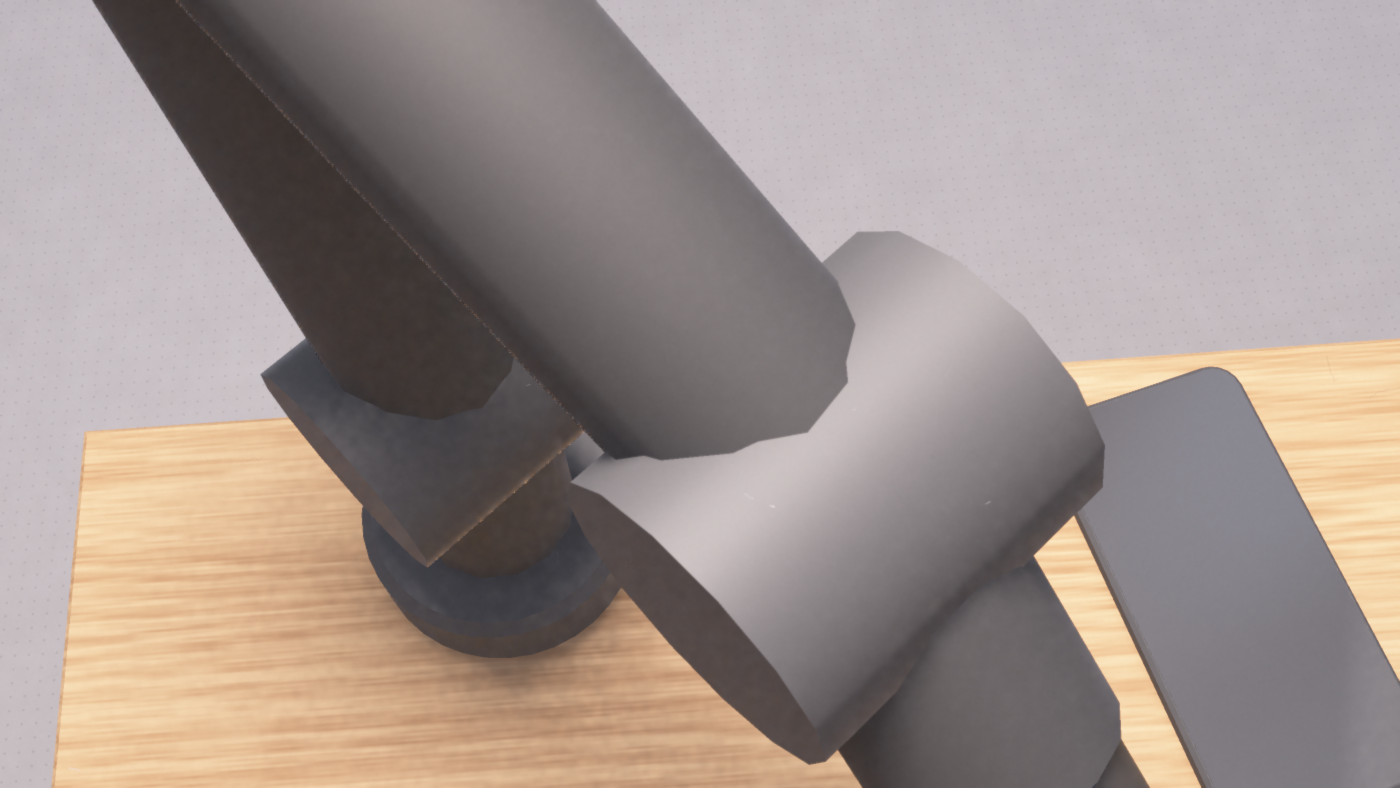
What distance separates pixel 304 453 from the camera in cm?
60.0

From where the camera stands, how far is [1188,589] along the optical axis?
0.564 meters

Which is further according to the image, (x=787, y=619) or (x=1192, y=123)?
(x=1192, y=123)

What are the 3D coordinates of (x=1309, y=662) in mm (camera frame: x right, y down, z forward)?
(209, 92, 552)

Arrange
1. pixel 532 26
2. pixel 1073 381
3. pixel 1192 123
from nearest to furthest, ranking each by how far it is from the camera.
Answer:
1. pixel 532 26
2. pixel 1073 381
3. pixel 1192 123

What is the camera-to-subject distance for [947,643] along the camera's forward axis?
0.297m

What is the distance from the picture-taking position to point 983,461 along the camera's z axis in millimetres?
288

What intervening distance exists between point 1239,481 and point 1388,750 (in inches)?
4.06

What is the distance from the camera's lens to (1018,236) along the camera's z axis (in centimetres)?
149.1

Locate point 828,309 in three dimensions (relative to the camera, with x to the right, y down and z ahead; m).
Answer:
(0.023, -0.015, 0.292)

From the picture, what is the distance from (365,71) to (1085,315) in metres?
1.262

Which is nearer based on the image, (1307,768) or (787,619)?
(787,619)

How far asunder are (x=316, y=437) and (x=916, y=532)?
220 millimetres

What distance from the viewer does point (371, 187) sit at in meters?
0.277

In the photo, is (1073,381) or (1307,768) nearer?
(1073,381)

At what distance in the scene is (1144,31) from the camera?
1.581 metres

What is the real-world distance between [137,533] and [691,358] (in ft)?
1.231

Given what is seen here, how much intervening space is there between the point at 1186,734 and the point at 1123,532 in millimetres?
73

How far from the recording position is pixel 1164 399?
1.946ft

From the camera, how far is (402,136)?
26.6 cm

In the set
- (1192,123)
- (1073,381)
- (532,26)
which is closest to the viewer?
(532,26)

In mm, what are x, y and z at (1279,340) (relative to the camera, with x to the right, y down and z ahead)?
(518, -48, 1443)

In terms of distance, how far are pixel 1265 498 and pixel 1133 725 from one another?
0.096 metres
